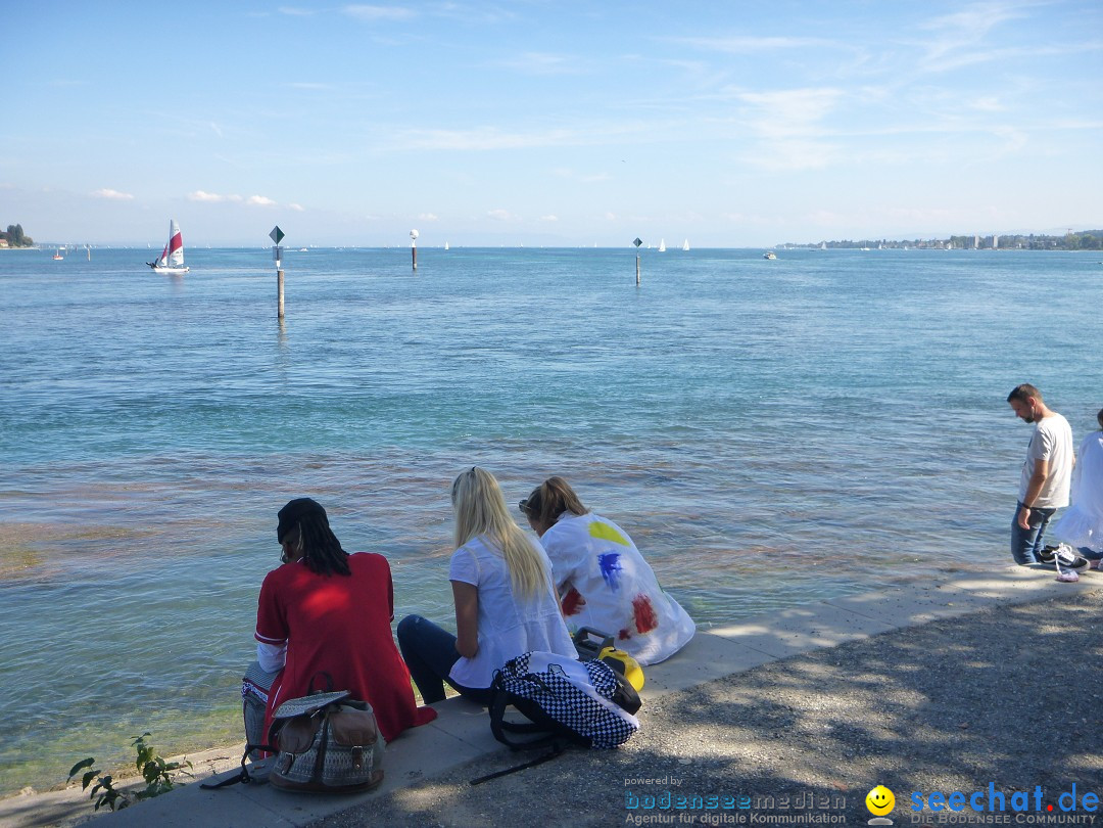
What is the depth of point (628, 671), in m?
4.898
